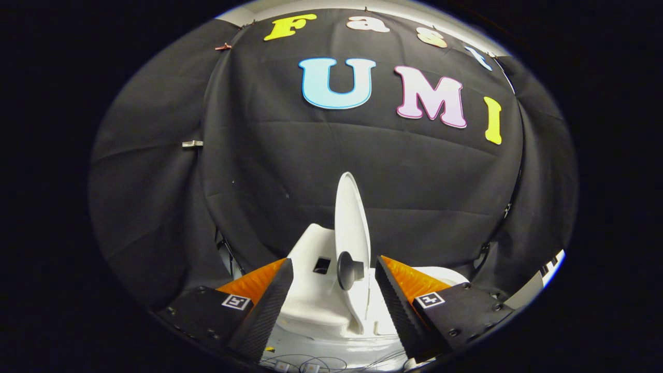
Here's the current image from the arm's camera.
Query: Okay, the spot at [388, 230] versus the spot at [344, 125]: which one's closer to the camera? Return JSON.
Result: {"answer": "spot at [344, 125]"}
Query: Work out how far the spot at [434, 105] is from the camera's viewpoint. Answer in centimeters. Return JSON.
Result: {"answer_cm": 57.4}
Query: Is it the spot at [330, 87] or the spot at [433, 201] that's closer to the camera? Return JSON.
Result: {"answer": "spot at [330, 87]"}
